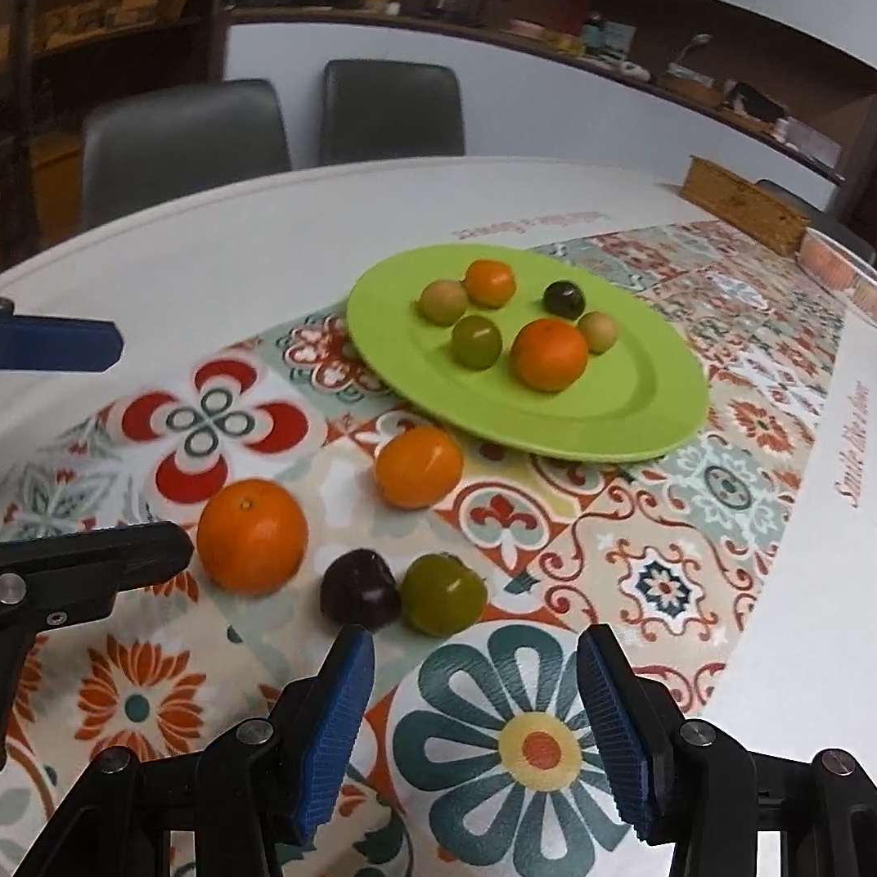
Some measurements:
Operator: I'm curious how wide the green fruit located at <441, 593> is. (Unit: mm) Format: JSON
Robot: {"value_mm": 29}
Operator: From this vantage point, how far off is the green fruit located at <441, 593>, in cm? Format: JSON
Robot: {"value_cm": 15.9}
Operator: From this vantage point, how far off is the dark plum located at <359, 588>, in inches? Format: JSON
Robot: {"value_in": 6.1}
